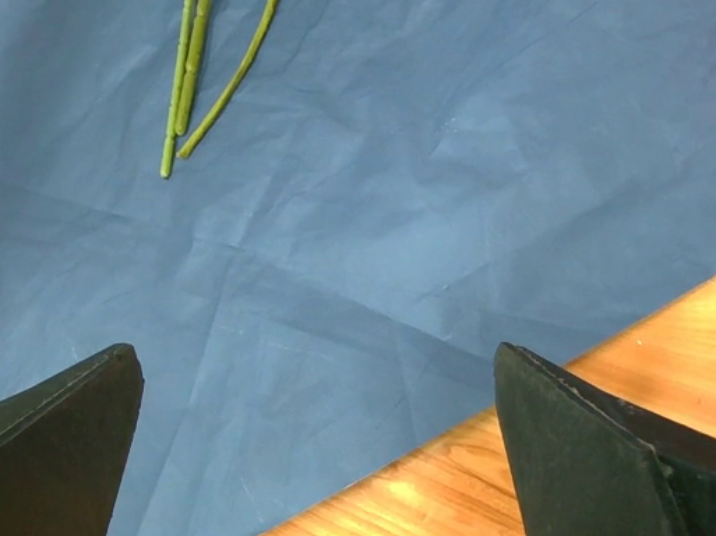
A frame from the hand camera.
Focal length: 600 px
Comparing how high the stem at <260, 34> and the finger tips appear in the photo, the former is higher.
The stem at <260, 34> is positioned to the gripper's left.
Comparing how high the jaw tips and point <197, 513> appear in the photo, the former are higher.
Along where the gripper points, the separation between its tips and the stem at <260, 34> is 0.22 meters.
